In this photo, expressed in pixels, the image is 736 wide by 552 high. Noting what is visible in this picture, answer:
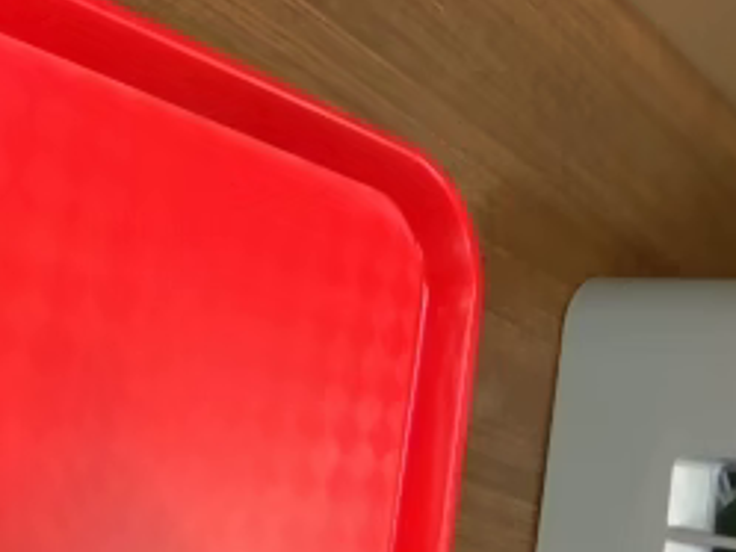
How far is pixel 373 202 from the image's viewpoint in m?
0.340

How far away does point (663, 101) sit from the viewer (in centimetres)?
49.7

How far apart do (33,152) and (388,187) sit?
0.435 ft

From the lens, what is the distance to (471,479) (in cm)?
37.7

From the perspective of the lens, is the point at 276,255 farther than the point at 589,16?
No

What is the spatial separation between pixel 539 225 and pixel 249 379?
0.561ft

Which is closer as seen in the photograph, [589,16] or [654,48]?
[589,16]

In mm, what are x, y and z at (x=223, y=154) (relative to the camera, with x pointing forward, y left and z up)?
(293, 45, 36)

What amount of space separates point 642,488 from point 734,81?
0.250 meters

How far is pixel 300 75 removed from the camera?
32.1cm

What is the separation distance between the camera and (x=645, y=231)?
0.481 m

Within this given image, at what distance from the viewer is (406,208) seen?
1.138 ft

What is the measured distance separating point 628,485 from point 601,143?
157 mm

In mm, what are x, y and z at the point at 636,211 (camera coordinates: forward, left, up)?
(475, -123, 29)

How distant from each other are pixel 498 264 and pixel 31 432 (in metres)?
0.212

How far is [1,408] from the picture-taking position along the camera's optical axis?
9.21 inches

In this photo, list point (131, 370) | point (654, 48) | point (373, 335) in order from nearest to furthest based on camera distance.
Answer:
point (131, 370) < point (373, 335) < point (654, 48)

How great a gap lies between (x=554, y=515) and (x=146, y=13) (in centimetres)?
25.7

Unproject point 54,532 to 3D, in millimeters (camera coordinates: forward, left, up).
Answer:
(242, 83, -68)

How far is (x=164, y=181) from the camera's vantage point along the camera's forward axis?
276 millimetres

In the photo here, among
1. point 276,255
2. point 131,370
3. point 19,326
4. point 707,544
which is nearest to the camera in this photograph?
point 19,326

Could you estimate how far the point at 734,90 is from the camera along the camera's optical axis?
0.541 m
